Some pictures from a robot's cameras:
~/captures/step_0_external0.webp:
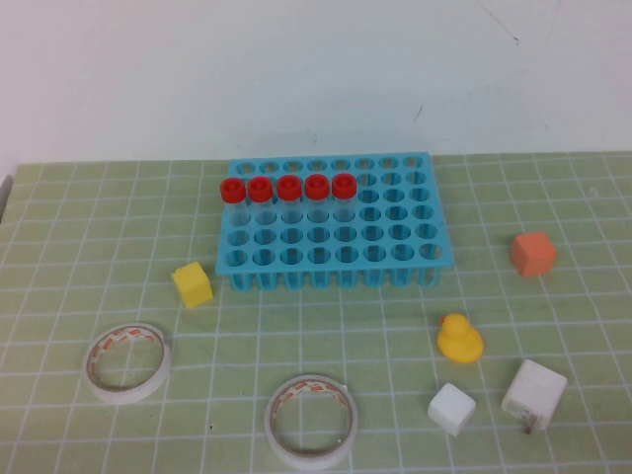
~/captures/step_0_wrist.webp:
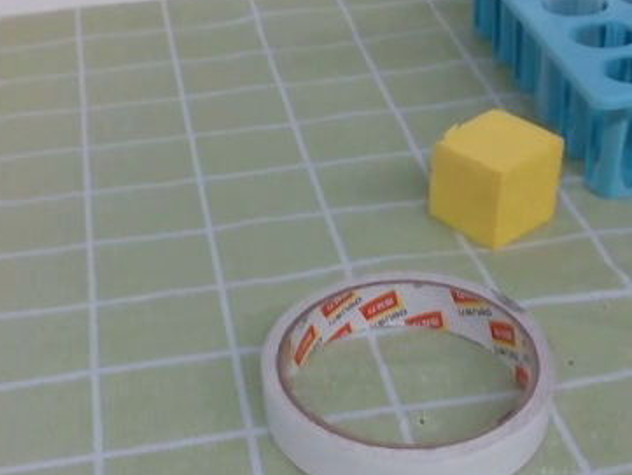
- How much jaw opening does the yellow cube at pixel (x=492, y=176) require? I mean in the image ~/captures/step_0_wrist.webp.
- 5.1 cm.
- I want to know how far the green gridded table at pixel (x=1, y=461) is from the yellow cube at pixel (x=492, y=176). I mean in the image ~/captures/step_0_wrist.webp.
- 20.2 cm.
